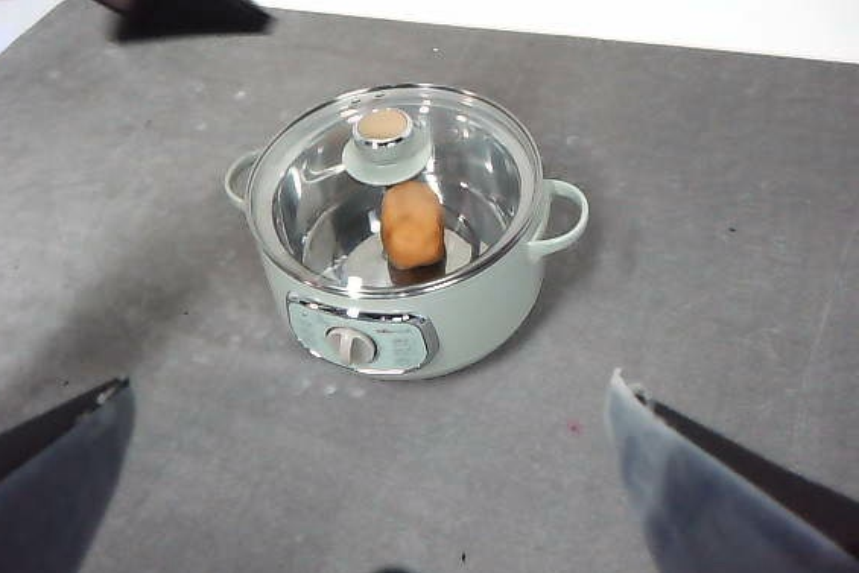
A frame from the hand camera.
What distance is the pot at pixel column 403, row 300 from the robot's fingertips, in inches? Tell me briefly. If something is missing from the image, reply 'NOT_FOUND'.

approx 13.7 in

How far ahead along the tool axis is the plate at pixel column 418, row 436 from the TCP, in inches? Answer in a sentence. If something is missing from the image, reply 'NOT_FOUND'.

NOT_FOUND

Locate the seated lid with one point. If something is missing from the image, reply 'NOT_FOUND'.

column 399, row 192

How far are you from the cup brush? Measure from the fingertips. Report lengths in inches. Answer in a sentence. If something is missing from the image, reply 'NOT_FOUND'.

NOT_FOUND

